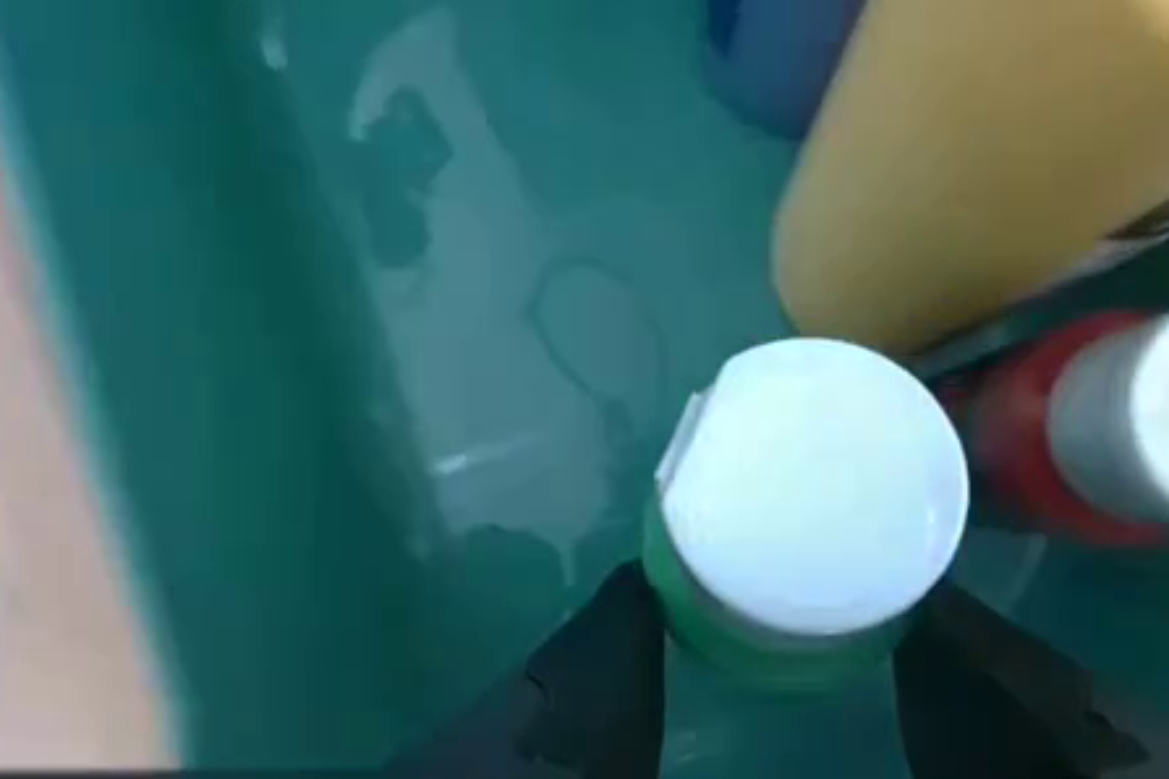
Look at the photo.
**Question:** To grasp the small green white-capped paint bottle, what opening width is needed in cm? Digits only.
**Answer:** 2.6

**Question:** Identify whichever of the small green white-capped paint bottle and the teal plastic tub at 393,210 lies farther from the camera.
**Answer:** teal plastic tub

